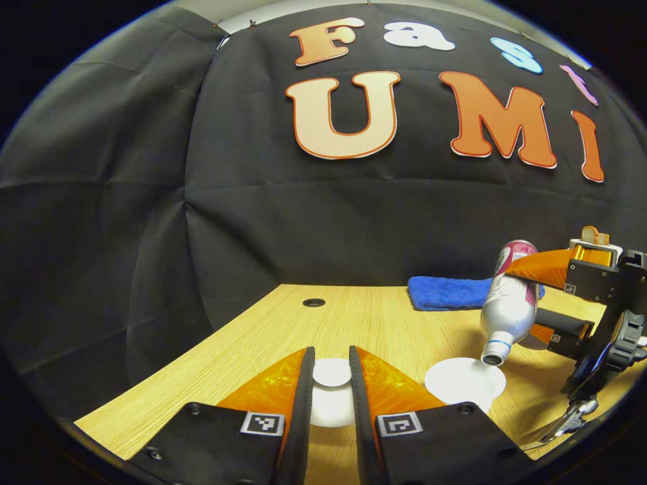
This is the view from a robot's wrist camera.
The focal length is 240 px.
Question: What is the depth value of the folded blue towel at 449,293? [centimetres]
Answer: 50.2 cm

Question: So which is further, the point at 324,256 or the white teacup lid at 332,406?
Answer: the point at 324,256

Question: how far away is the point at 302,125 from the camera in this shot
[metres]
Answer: 0.580 m

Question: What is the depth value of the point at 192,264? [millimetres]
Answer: 655 mm

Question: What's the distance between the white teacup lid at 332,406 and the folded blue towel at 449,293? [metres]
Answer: 0.516 m

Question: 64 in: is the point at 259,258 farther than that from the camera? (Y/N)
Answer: N

